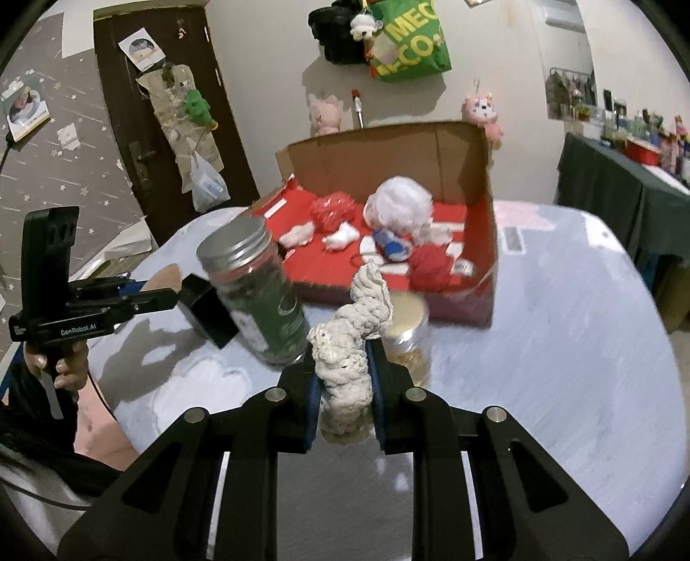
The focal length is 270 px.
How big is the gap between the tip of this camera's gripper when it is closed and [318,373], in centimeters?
3.9

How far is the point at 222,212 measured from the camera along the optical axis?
0.663 meters

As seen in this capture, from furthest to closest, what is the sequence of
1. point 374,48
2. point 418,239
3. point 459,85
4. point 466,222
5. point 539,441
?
point 459,85 → point 374,48 → point 466,222 → point 418,239 → point 539,441

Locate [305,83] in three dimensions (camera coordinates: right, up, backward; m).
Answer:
(-0.199, 1.011, -1.126)

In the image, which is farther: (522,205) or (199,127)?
(199,127)

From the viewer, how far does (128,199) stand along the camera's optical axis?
0.878m

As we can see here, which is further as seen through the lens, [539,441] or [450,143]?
[450,143]

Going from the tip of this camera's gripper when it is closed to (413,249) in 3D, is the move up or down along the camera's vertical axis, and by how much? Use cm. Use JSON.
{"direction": "up", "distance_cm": 6.7}

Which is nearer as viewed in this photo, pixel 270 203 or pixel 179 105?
pixel 270 203

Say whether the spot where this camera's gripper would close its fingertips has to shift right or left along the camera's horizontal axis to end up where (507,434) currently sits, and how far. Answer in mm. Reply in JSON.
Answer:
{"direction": "right", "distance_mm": 44}

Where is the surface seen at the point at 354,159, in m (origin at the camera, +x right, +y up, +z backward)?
(0.020, 0.201, -0.430)

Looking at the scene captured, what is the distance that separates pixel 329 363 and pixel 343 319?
0.020 meters

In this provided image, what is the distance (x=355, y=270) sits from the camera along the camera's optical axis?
315mm

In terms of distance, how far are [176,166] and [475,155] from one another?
1389 mm

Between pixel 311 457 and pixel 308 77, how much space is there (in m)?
1.498

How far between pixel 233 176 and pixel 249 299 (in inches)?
63.14

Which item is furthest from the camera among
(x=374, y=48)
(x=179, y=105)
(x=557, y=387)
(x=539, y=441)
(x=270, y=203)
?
(x=179, y=105)

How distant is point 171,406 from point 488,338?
31.0 centimetres

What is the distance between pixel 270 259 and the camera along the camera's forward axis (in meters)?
0.181

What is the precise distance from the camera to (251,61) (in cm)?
110.5

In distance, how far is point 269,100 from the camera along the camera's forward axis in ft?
4.130

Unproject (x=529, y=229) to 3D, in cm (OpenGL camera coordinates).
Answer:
(26.3, 6.5, -30.4)

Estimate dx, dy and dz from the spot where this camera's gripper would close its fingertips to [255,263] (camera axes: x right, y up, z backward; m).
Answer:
(-0.059, 0.044, -0.041)

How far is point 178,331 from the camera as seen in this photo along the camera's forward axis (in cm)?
30.3

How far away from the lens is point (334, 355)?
9.2 centimetres

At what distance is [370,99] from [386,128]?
0.936 m

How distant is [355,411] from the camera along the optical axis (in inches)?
3.27
